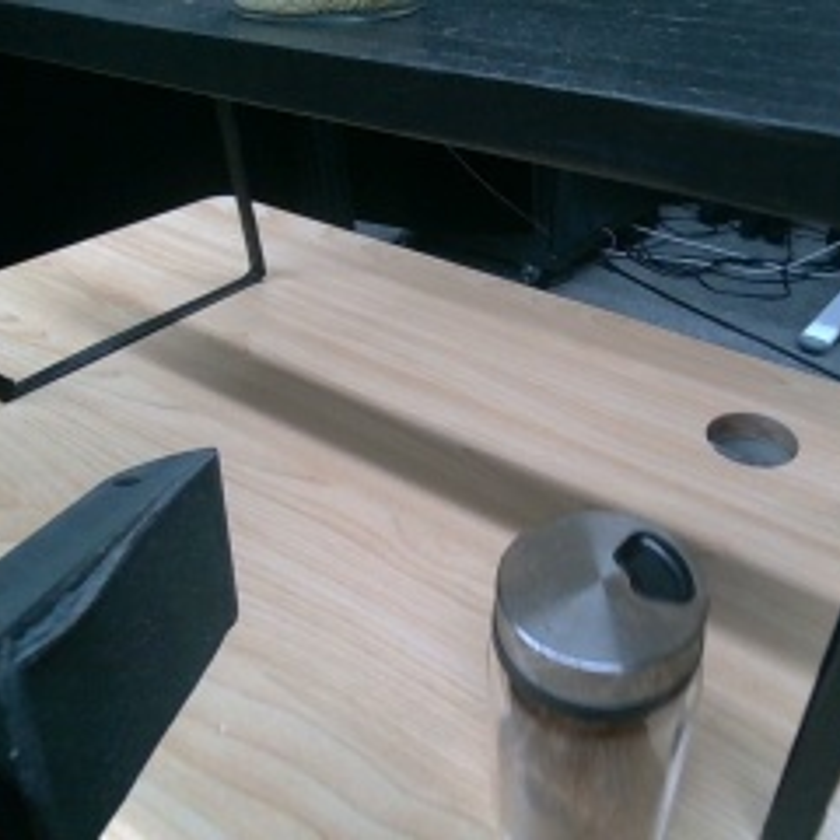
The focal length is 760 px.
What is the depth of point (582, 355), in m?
0.511
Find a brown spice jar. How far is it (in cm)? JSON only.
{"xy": [596, 673], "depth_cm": 18.8}
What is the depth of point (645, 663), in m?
0.190
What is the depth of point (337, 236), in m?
0.667
